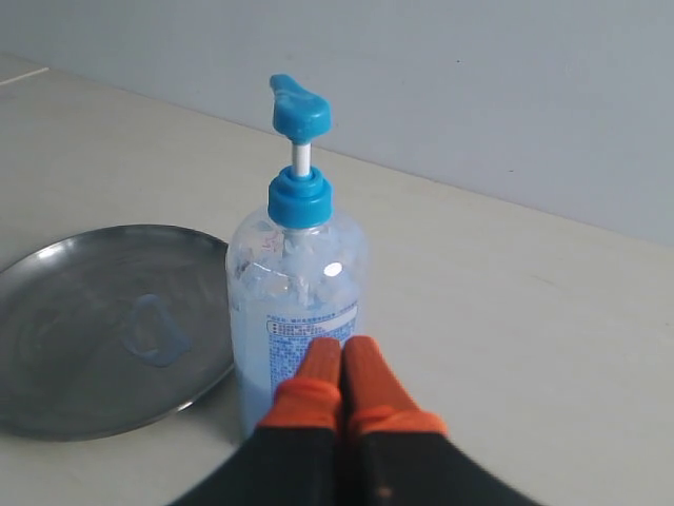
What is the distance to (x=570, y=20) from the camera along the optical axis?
0.533m

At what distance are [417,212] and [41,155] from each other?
50.8cm

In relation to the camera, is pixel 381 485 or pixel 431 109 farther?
pixel 431 109

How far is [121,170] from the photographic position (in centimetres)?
68.7

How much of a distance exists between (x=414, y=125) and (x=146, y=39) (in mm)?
450

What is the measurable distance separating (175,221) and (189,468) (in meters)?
0.304

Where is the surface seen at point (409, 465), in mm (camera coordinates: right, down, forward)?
(10, 31, 70)

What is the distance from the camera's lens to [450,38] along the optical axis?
59.8 cm

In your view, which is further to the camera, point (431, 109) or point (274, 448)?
point (431, 109)

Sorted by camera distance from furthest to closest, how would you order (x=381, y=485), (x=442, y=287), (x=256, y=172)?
(x=256, y=172) → (x=442, y=287) → (x=381, y=485)

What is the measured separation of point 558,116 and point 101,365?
20.82 inches

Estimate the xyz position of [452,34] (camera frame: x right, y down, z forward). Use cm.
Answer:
(13.3, -22.5, 59.4)

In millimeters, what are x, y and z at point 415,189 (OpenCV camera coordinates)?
(106, -57, 687)

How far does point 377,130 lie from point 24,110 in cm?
55.4

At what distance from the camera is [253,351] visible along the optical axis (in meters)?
0.309

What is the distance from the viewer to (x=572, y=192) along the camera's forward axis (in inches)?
24.65

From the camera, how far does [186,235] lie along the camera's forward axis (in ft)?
1.868

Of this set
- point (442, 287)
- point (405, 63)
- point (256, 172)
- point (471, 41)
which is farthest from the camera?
point (256, 172)

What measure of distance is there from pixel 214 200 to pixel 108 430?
1.047ft

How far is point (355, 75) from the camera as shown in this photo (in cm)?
67.9

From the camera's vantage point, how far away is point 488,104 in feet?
2.026

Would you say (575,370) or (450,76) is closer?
(575,370)

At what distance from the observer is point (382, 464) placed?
0.070 meters
